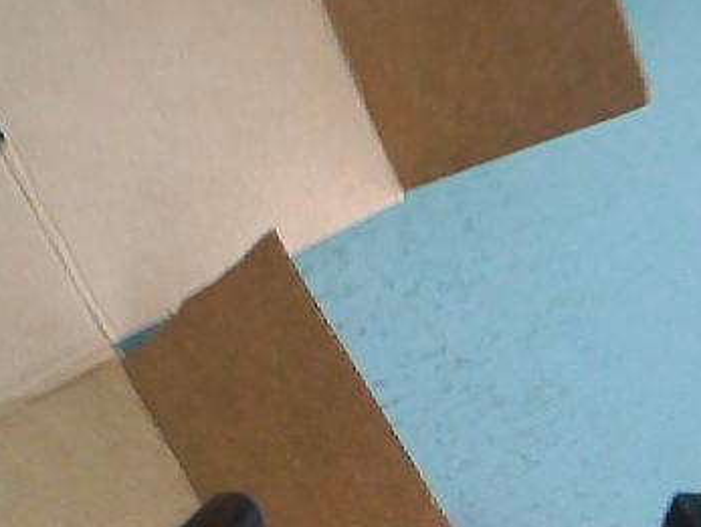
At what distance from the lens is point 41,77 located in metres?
0.281

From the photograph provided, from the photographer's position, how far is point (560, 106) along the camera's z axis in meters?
0.268

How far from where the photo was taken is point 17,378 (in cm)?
28.0

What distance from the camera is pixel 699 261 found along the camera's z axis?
37.1cm

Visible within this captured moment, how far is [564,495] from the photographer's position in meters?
0.346

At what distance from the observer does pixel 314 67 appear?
315 millimetres

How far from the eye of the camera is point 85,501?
28.5 centimetres

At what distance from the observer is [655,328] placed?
362 millimetres

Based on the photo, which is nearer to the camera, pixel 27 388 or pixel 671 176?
pixel 27 388

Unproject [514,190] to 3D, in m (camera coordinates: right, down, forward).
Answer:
(0.056, -0.025, 0.339)

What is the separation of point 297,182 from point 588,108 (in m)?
0.094

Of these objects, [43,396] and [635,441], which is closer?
[43,396]

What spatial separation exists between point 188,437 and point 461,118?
121mm

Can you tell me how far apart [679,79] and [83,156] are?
0.215 metres

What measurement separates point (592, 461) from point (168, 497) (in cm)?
15.1

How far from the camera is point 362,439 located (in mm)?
221

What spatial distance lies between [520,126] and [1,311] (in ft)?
0.494

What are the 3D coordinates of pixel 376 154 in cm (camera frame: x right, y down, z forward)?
(0.9, -3.5, 32.4)

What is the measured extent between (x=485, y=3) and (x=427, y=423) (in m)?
0.135

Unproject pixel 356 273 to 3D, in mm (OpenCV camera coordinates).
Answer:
(2, 3, 317)

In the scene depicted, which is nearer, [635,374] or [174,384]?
[174,384]
